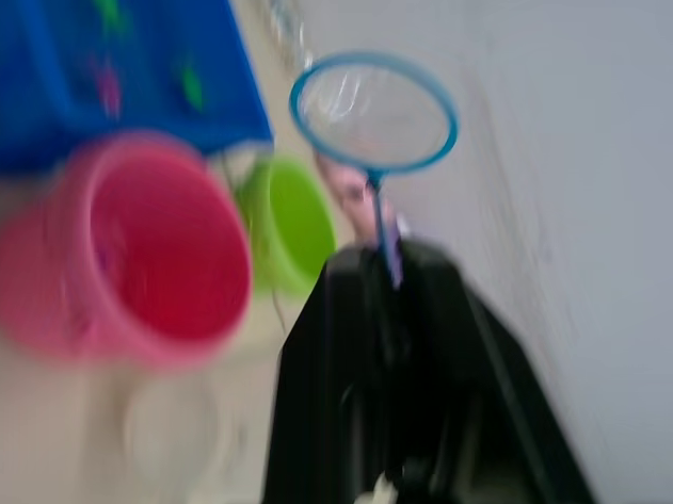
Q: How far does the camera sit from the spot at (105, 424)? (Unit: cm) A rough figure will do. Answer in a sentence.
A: Looking through the camera, the spot at (105, 424) is about 22 cm away.
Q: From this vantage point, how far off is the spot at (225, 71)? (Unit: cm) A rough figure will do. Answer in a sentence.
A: The camera is separated from the spot at (225, 71) by 32 cm.
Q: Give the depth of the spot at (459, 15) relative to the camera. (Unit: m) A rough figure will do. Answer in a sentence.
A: The spot at (459, 15) lies at roughly 0.64 m from the camera.
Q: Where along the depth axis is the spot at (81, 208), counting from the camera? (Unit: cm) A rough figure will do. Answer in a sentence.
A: The range from the camera to the spot at (81, 208) is 16 cm.
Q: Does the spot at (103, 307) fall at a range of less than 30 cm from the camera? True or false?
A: true
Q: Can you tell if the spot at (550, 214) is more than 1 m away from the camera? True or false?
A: false
